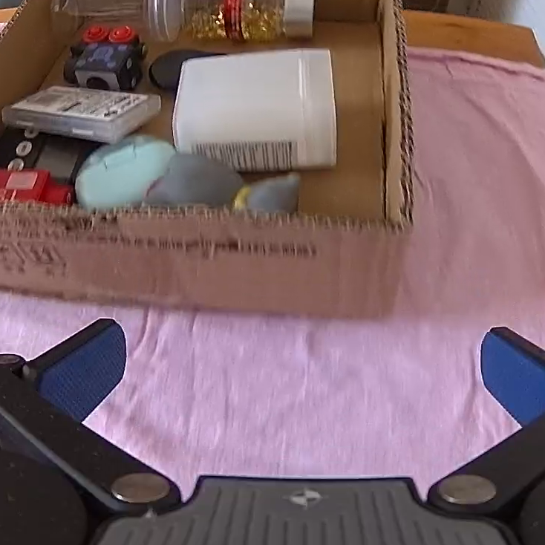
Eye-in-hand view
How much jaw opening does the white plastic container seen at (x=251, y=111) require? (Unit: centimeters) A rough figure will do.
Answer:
8 cm
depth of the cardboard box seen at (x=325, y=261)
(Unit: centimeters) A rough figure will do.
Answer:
22 cm
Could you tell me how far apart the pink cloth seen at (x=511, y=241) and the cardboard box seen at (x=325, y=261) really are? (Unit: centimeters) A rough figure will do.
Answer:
13 cm
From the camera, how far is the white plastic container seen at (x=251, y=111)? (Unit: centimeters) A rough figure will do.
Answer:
28 cm
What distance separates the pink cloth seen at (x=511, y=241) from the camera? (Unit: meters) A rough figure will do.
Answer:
0.30 m
